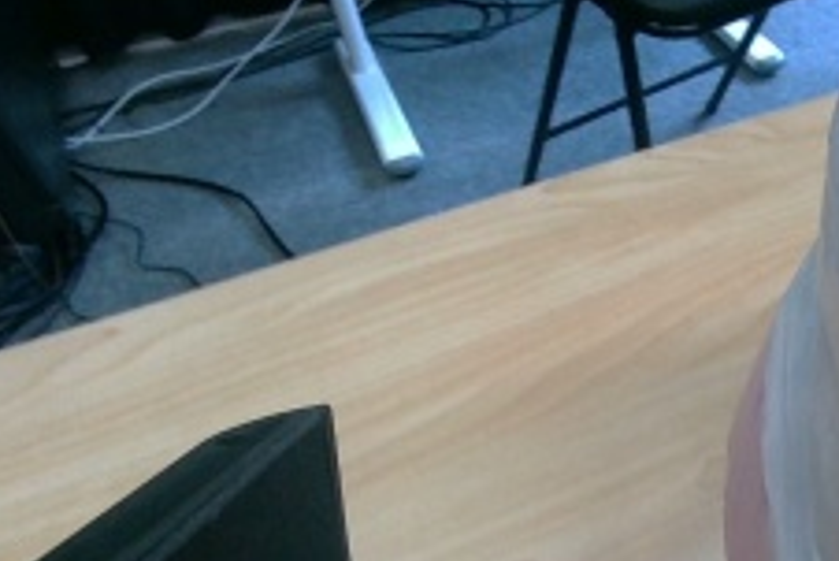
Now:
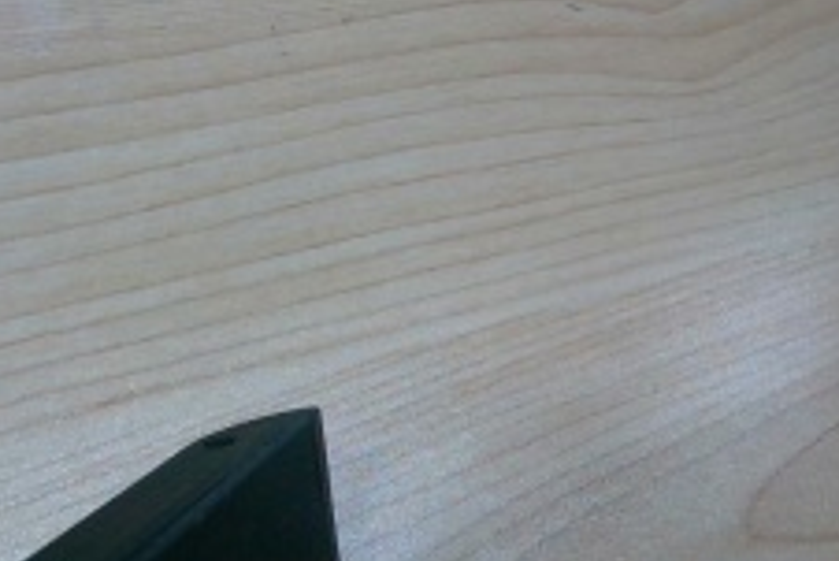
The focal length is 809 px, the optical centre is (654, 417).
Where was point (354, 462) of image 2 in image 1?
out of view
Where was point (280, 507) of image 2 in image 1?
on the gripper
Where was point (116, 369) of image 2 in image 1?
out of view
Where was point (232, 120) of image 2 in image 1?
out of view
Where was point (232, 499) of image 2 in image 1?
on the gripper
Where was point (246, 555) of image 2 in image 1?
on the gripper
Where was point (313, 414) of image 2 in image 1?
on the gripper
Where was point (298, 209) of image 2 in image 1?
out of view
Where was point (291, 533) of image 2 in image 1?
on the gripper
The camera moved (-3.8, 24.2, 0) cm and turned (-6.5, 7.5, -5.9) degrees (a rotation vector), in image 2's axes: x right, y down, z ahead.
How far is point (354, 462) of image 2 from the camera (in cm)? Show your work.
Match in image 1: out of view, so can't triangulate
Estimated depth ≈ 11.2 cm
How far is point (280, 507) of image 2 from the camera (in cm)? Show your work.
Match in image 1: it moves with the camera, so can't triangulate
Estimated depth ≈ 7.6 cm
